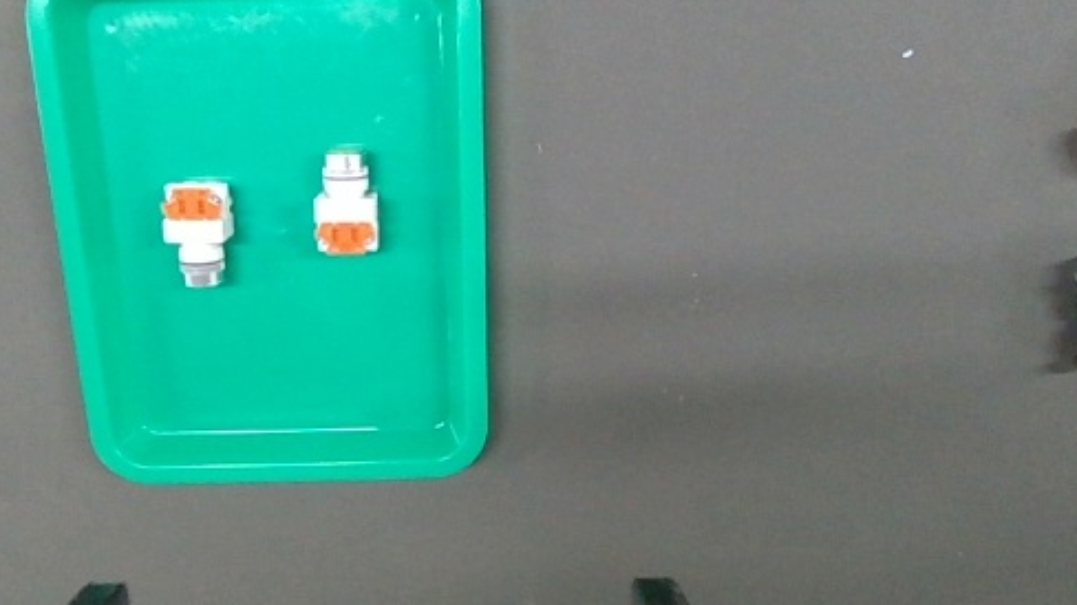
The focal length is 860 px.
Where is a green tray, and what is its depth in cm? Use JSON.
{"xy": [228, 67], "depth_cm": 52.5}
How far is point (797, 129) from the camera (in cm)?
53.4
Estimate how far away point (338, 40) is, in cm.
52.0
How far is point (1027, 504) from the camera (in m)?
0.61
